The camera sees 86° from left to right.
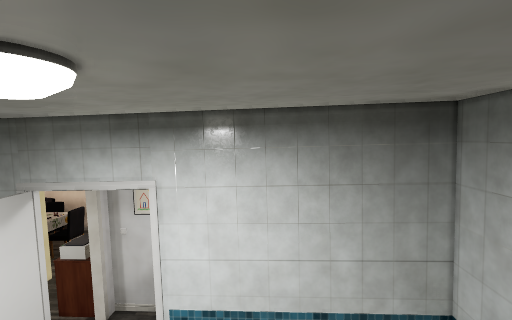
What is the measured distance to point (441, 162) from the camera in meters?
1.677

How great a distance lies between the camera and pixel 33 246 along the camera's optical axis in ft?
6.256

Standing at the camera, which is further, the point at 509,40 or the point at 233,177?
the point at 233,177

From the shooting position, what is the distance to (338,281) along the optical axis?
178.6cm

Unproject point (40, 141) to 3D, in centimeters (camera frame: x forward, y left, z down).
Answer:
(187.3, 147.3, -12.6)

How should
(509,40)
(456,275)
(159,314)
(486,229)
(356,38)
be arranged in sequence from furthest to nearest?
(159,314)
(456,275)
(486,229)
(509,40)
(356,38)

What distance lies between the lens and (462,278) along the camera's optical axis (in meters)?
1.640

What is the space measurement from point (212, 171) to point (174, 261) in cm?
67.6

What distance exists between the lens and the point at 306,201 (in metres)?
1.762

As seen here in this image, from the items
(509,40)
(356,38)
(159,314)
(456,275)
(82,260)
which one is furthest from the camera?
(82,260)

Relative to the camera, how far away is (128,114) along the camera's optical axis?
1810 millimetres

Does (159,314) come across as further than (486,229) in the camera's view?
Yes

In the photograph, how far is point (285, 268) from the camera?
180.7 centimetres

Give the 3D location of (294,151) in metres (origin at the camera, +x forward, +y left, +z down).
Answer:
(1.743, -0.245, -0.054)

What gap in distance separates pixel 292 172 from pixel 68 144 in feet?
4.989

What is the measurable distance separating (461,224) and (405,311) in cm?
66.0

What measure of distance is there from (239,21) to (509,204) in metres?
1.547

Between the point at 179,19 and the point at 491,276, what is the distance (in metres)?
1.850

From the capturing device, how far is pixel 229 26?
471 millimetres

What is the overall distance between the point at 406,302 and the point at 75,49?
2.129 m

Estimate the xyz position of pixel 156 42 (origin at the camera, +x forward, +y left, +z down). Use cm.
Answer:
(53.7, 19.5, -23.0)

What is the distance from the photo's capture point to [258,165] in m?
1.768

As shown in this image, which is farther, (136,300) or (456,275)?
(136,300)
